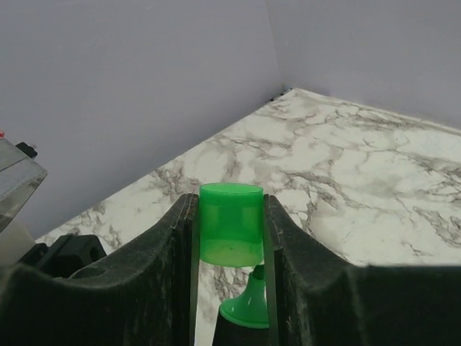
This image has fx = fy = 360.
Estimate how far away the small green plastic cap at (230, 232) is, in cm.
14.0
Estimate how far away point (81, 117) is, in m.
0.612
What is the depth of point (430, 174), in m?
0.481
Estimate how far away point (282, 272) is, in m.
0.073
